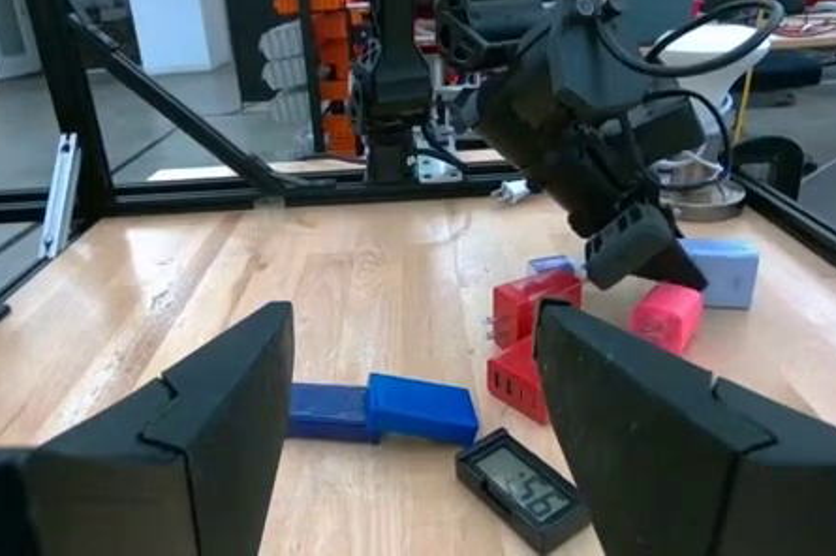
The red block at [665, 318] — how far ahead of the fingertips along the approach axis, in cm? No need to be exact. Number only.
25
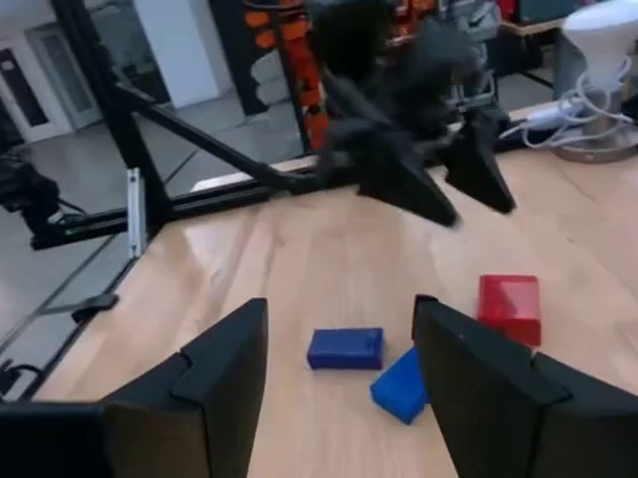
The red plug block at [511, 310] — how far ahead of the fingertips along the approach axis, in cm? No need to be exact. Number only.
19
